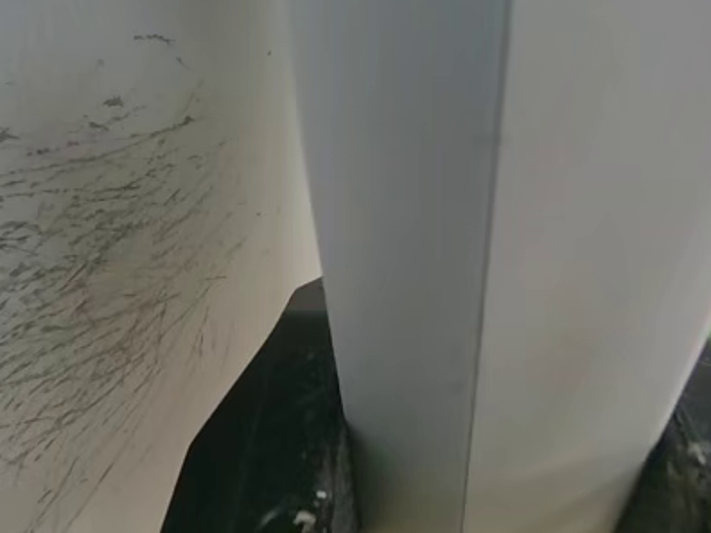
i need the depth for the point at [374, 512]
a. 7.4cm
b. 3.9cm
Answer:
a. 7.4cm
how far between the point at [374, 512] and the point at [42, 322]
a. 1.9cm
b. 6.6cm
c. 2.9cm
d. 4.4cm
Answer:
d. 4.4cm
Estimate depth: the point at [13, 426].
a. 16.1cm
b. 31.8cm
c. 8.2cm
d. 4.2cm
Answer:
c. 8.2cm
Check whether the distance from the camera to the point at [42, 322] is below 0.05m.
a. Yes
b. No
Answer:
b. No
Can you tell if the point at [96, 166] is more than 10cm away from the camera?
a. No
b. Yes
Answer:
a. No
